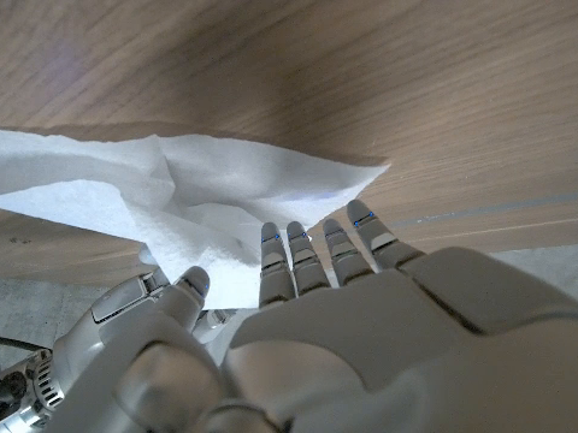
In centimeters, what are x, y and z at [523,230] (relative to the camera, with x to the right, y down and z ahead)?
(32.0, 1.8, 39.3)

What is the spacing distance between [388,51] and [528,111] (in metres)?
0.100

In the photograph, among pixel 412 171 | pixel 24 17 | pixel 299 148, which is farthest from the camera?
pixel 412 171

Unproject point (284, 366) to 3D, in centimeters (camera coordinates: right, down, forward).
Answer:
(-0.1, 3.1, 6.0)

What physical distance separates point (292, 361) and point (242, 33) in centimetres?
9.3

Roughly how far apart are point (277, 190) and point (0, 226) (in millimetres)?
354

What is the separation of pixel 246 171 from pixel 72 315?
93.6cm

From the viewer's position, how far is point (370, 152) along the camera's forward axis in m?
0.170

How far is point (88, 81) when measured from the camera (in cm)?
10.2

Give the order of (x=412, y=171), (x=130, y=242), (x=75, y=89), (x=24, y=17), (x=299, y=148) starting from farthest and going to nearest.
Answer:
(x=130, y=242) → (x=412, y=171) → (x=299, y=148) → (x=75, y=89) → (x=24, y=17)

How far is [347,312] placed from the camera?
0.067 meters

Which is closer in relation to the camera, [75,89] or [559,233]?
[75,89]

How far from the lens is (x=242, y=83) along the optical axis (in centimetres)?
10.9

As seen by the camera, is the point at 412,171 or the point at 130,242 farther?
the point at 130,242

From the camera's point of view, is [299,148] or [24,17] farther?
[299,148]

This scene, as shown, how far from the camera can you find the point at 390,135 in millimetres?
155

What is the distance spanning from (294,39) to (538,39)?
90 mm

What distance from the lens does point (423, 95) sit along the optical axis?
12.8 centimetres

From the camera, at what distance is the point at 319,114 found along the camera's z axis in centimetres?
13.1

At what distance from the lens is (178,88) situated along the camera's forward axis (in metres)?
0.109

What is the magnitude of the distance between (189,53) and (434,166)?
0.573ft

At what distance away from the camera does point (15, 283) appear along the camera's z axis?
26.26 inches

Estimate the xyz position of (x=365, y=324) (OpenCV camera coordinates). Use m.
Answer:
(0.017, 0.023, 0.063)
